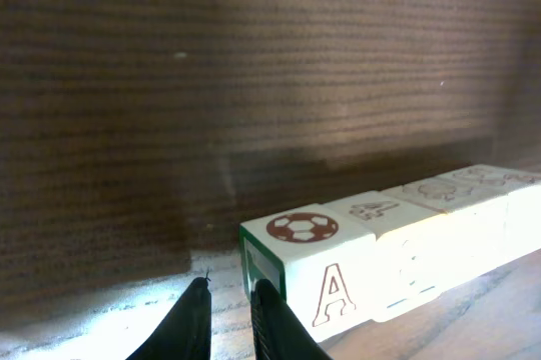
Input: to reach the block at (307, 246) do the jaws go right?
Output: yes
